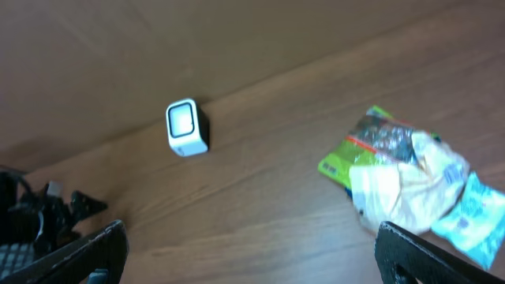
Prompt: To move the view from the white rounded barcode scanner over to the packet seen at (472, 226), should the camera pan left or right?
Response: Right.

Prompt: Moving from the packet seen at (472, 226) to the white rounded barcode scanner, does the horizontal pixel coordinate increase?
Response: No.

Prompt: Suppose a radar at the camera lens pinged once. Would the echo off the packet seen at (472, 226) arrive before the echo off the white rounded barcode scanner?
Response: Yes.

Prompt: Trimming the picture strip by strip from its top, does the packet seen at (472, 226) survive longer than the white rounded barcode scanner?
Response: Yes.

